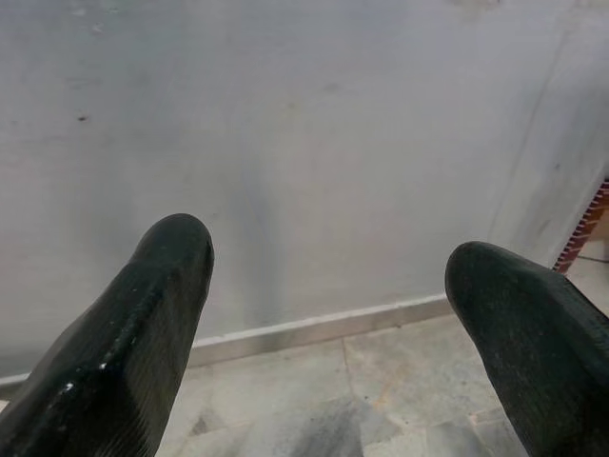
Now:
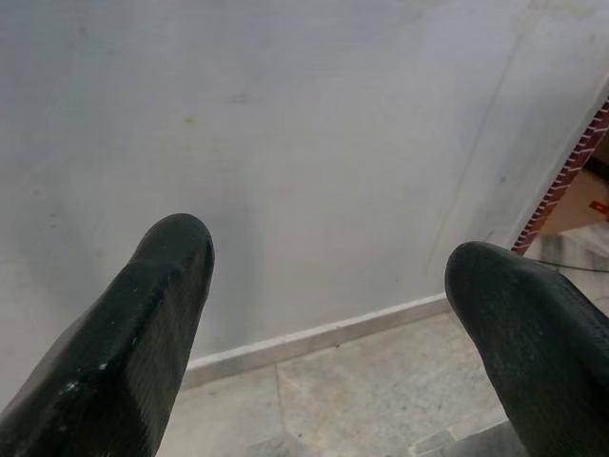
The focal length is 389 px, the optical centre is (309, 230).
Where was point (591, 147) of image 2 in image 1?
out of view
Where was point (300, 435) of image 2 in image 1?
[366, 397]
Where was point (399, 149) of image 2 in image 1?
[457, 135]
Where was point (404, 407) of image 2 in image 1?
[464, 383]
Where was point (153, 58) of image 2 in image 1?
[269, 55]
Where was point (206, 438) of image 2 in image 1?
[283, 393]
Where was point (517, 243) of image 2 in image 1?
[575, 232]
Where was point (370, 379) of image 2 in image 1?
[431, 356]
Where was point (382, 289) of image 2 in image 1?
[441, 272]
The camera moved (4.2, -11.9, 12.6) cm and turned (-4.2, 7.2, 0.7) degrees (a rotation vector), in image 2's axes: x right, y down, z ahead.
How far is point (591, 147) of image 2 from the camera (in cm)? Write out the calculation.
Match in image 1: out of view, so can't triangulate
Depth by eye ~ 88.5 cm
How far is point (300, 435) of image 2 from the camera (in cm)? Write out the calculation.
Match in image 1: (366, 397)
Lens distortion: small
Without the rotation = (366, 397) rotated by (4.2, -7.2, -0.7) degrees = (318, 362)
Disparity in y = 362 - 435 = -73 px
Pixels from centre = 362 - 230 = 132 px
Depth = (focal length * move down - pixels from centre * move ahead) / disparity = (389 * (-11.9) - 132 * 12.6) / (-73) = (-4629.1 - 1663.2) / (-73) = -6292.3 / (-73) = 86.2 cm
